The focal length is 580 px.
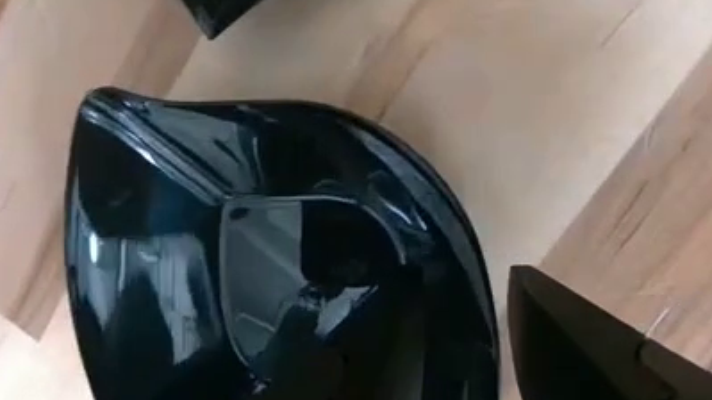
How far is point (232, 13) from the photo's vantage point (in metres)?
0.114

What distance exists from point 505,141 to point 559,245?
0.024 metres

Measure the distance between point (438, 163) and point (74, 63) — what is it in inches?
3.48

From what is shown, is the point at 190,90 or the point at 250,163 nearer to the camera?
the point at 250,163

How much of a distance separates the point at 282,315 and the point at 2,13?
0.331 feet

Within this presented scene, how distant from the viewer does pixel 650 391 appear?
0.190 feet

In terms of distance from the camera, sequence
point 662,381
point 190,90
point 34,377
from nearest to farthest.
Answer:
point 662,381
point 190,90
point 34,377

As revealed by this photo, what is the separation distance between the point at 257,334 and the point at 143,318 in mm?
24

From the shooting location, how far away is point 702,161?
106 millimetres

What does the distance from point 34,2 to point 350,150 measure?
0.089 meters

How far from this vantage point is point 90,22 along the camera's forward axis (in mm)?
138

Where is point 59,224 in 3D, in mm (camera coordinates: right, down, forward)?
(-73, 6, 151)

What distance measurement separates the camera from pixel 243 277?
0.111 meters

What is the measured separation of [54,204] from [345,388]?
0.116 m

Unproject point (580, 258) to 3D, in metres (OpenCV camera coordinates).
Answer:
(0.047, 0.012, 0.117)

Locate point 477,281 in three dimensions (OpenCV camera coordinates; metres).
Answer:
(0.023, 0.015, 0.105)

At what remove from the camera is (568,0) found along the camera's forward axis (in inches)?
4.24

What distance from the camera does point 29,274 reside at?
157 millimetres

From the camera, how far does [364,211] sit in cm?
10.5

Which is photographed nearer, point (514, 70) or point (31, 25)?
point (514, 70)

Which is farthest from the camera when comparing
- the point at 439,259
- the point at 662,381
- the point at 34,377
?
the point at 34,377

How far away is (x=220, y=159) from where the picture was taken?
111 millimetres
